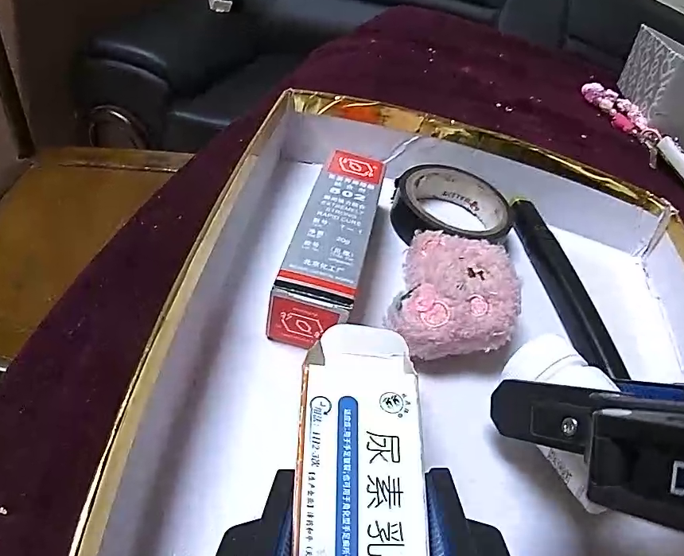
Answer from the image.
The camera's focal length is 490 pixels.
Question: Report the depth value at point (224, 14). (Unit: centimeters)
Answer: Somewhere near 122.5 centimeters.

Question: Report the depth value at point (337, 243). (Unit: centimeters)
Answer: Somewhere near 17.5 centimeters.

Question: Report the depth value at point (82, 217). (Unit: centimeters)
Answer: Somewhere near 63.0 centimeters.

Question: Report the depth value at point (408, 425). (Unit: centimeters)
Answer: Somewhere near 11.2 centimeters.

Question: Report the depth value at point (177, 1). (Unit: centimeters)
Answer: Somewhere near 122.2 centimeters.

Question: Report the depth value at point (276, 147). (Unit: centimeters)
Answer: Somewhere near 23.3 centimeters.

